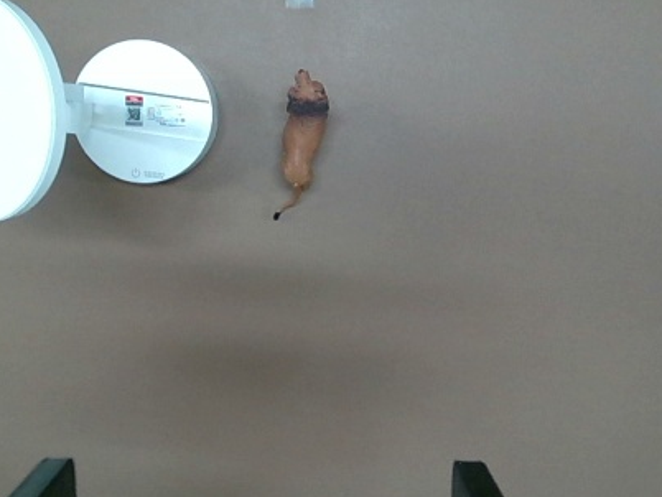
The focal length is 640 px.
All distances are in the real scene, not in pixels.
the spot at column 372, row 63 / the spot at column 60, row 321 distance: 0.368 m
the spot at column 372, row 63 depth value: 0.547 m
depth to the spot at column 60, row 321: 0.582 m
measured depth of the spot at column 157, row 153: 0.525 m
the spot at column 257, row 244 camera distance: 0.574 m
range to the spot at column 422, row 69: 0.550 m
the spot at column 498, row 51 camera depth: 0.549 m
